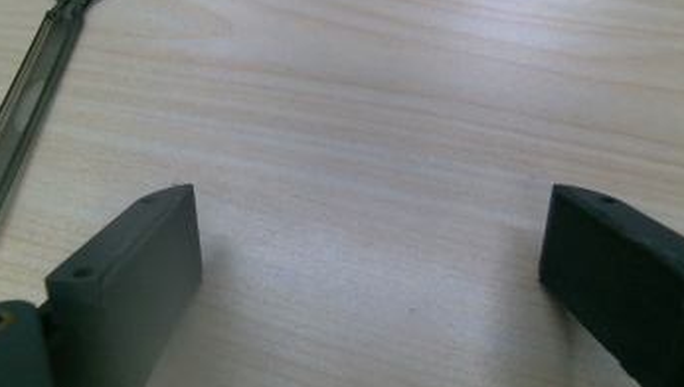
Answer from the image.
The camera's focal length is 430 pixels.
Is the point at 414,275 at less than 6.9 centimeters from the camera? no
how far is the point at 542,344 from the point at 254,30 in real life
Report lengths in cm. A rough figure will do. Best guess: 13 centimeters.
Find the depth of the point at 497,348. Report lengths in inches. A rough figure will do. Maybe 4 inches.
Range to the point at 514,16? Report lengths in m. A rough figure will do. 0.16 meters from the camera.
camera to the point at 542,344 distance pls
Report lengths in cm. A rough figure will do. Close to 11 centimeters.
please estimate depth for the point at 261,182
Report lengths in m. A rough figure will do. 0.13 meters from the camera.
